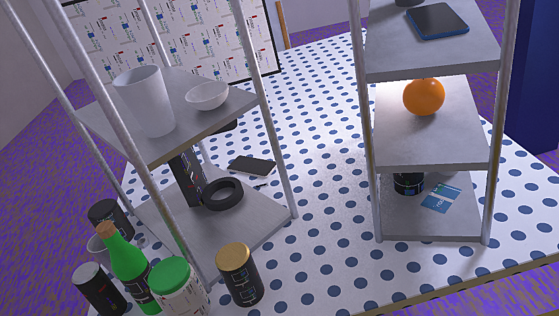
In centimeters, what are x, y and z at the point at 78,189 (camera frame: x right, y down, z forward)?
(-133.6, 21.2, 259.0)

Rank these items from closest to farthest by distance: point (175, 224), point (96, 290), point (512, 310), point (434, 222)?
point (175, 224) → point (96, 290) → point (434, 222) → point (512, 310)

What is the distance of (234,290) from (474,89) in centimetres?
232.4

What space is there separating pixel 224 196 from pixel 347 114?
485 millimetres

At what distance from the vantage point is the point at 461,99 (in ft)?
2.669

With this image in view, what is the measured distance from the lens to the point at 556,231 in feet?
2.436

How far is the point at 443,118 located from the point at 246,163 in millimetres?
567

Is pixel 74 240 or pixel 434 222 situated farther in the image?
pixel 74 240

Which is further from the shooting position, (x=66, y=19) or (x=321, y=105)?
(x=321, y=105)

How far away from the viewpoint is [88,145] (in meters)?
0.934

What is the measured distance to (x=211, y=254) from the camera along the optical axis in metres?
0.874

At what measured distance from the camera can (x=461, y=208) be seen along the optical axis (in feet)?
2.677

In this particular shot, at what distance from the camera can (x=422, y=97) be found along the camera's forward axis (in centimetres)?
74.9

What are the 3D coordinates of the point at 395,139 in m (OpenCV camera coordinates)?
(0.223, -0.035, 0.752)

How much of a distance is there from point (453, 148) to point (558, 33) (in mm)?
1264

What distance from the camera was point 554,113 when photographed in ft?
5.825

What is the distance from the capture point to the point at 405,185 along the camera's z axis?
85.7 cm
